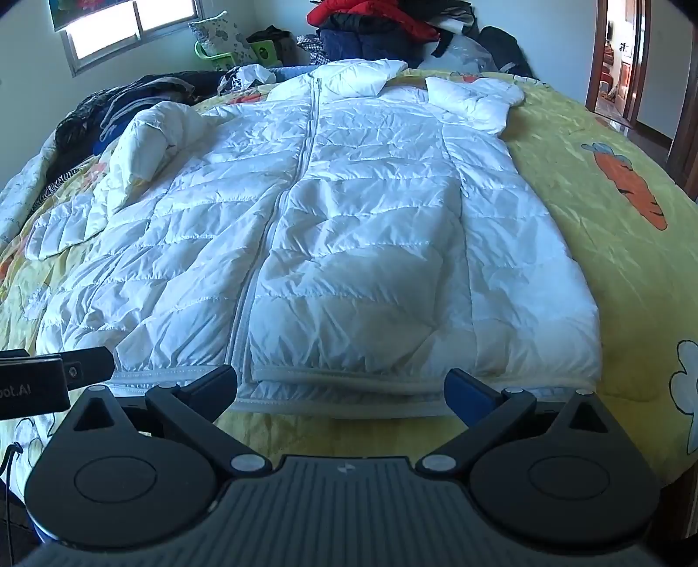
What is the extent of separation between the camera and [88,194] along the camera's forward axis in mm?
414

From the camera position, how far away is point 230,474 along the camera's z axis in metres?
0.053

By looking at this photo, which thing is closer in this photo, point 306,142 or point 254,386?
point 254,386

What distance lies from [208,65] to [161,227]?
216.0 cm

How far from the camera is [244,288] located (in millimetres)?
213

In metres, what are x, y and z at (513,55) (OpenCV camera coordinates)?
(0.971, -1.377, 1.311)

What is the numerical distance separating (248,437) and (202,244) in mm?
187

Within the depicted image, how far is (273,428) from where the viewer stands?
0.179 m

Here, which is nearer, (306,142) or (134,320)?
(134,320)

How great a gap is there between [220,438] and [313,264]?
0.162m

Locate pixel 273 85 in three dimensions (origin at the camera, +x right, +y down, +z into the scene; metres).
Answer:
(-0.190, -0.547, 0.714)

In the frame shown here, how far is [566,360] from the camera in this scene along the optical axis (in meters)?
0.150

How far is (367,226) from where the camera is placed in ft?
0.821

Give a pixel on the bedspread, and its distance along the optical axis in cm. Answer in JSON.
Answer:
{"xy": [611, 284], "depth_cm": 22.1}

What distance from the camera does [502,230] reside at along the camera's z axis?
0.251 metres

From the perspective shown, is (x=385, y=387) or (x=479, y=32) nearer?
(x=385, y=387)

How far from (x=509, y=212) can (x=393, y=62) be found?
39.6 centimetres

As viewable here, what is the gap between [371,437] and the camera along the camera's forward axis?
17.1 centimetres
